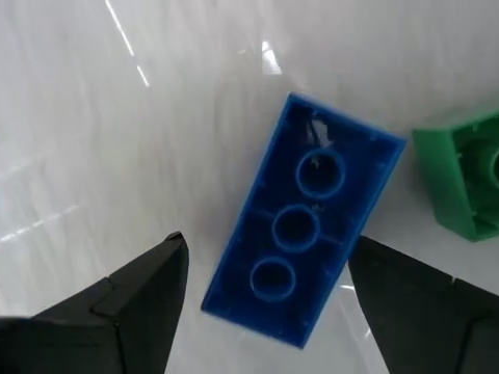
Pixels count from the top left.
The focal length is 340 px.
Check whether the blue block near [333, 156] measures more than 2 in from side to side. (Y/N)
N
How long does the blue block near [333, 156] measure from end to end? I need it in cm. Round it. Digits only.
6
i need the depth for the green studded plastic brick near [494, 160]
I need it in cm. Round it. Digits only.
8
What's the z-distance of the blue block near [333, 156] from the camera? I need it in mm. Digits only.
86
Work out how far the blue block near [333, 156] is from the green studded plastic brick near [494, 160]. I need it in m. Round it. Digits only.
0.04
